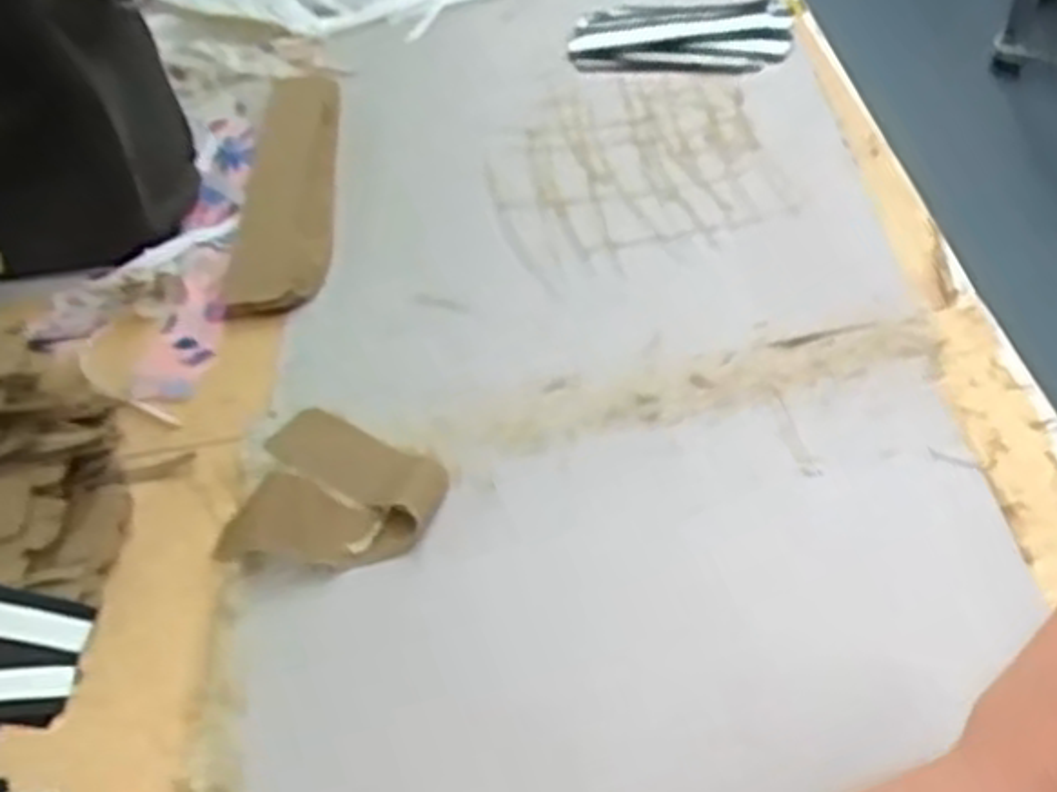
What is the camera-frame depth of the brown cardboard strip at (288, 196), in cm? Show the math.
Opposite edges: (322, 75), (267, 315)
True size parallel to the image plane ~ 16.4 cm
Apparent size = sqrt((322 - 267)**2 + (315 - 75)**2) = 246 px
Focal length ~ 1220 px
Depth = focal length * true size / apparent size = 1220 * 16.4 / 246 = 81.3 cm
